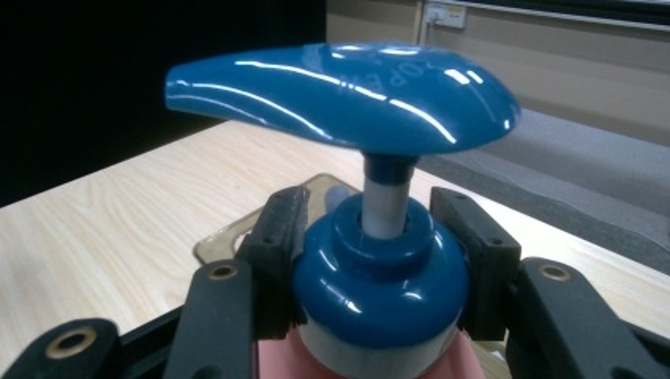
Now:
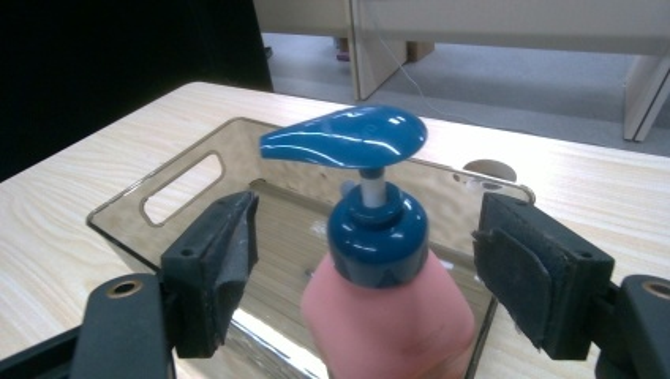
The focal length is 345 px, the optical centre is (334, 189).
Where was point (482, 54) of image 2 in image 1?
[535, 116]
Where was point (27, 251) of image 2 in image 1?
[116, 248]
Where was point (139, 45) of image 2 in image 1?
[218, 52]
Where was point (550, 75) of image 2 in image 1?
[602, 151]
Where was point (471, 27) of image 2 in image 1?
[531, 93]
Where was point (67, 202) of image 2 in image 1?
[151, 207]
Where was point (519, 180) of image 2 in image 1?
hidden
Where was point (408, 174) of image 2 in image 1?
hidden
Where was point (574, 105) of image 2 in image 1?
[622, 188]
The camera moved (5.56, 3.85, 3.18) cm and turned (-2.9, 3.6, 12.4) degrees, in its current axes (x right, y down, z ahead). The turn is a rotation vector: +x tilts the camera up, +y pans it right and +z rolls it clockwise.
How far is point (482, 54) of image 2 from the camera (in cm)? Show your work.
In image 1: (535, 116)
Lens distortion: small
Without the rotation = (535, 116) rotated by (2.9, -3.6, -12.4) degrees = (488, 62)
Shift in y = 62 - 54 = 8 px, too small to triangulate
Estimated depth ≈ 221.5 cm
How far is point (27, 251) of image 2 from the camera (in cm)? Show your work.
In image 1: (116, 248)
Lens distortion: small
Without the rotation = (116, 248) rotated by (2.9, -3.6, -12.4) degrees = (104, 281)
Shift in x = 104 - 27 = 77 px
Pixels from centre = 104 - 334 = -230 px
Depth = (focal length × move right - pixels from centre × move ahead) / shift = (345 × 5.56 - (-230) × 3.18) / 77 = (1918.2 - (-731.4)) / 77 = 2649.6 / 77 = 34.4 cm
